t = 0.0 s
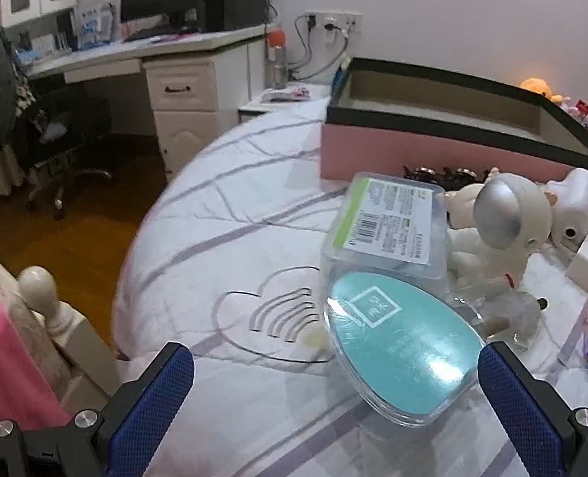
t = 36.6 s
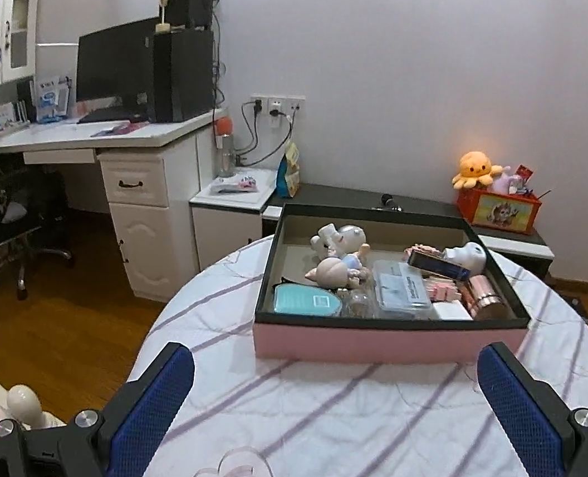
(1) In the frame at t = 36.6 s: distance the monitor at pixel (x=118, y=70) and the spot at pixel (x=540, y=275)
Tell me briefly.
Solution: Just about 208 cm.
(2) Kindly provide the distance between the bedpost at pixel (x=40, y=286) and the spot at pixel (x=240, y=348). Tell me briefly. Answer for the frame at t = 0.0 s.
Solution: About 44 cm.
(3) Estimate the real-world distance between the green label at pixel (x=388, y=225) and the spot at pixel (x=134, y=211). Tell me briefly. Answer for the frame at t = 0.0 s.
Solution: I get 154 cm.
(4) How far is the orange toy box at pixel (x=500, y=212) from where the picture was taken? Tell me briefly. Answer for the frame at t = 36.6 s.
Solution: Close to 121 cm.
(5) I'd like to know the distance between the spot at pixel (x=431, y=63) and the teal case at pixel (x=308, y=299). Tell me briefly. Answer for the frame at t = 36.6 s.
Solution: It comes to 128 cm.
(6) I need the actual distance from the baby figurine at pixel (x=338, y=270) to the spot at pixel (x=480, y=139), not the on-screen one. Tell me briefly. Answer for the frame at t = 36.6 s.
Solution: It's about 127 cm.
